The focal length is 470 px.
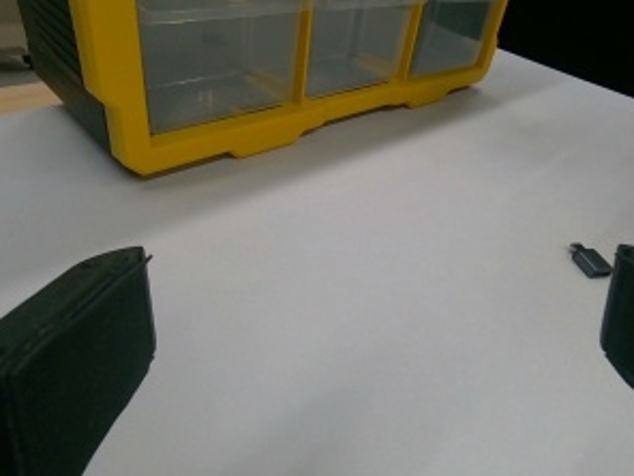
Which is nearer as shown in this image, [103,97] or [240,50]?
[103,97]

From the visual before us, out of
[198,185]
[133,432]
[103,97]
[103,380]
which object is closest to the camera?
[103,380]

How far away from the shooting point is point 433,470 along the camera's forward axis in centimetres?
16.6

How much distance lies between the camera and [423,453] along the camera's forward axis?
17.1 cm

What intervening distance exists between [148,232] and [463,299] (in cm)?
16.9

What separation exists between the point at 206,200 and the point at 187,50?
0.282 ft

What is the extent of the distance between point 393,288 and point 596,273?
12.5 centimetres

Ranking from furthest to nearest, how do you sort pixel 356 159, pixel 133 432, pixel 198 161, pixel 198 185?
pixel 356 159 > pixel 198 161 > pixel 198 185 > pixel 133 432

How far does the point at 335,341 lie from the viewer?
20.7 cm

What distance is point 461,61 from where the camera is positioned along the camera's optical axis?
457 mm

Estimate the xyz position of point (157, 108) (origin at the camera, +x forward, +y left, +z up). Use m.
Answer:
(0.274, 0.093, 0.076)

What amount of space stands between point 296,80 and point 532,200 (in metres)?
0.188

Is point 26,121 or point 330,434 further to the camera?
point 26,121

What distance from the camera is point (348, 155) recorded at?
1.129 feet

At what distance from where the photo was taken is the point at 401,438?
17.5 cm

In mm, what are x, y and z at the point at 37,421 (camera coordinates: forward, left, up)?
(60, 35, -23)

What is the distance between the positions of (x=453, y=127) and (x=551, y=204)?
0.120 m

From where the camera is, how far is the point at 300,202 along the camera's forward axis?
289 millimetres

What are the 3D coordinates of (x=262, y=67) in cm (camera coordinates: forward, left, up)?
(30.8, 3.6, 11.3)

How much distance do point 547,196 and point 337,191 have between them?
15.7 centimetres

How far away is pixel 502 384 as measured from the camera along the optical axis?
0.654 ft

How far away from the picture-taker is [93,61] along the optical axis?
0.740 feet

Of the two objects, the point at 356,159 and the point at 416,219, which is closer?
the point at 416,219
